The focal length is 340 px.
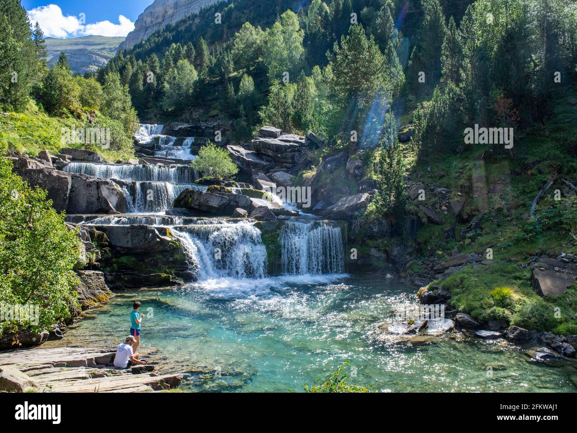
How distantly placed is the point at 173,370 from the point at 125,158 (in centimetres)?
4316

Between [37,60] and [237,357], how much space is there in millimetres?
63345

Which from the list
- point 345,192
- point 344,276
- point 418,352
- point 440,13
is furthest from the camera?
point 440,13

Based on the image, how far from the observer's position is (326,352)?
14307 millimetres

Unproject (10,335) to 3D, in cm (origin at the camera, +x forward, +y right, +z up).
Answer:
(1332, -1083, -462)

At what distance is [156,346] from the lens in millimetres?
14685

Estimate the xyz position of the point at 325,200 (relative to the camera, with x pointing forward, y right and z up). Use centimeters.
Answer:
(3931, 418, 179)

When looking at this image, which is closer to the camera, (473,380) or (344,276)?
(473,380)

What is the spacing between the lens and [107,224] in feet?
85.2

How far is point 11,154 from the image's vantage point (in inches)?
1190

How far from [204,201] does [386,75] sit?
28.7 m

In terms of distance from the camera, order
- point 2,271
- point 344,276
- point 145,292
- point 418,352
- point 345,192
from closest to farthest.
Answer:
1. point 2,271
2. point 418,352
3. point 145,292
4. point 344,276
5. point 345,192

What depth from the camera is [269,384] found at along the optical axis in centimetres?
1165

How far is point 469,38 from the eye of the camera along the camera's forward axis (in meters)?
39.6

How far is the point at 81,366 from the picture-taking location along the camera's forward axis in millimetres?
11014

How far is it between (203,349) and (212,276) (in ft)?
42.4

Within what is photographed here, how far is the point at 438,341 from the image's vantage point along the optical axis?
48.7 ft

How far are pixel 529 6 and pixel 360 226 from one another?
2599cm

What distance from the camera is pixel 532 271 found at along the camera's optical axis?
17.8m

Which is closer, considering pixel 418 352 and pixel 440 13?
pixel 418 352

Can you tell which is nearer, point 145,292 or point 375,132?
point 145,292

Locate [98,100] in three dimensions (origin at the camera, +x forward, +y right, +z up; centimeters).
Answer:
(6058, -3351, 2043)

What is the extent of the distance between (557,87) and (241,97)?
190ft
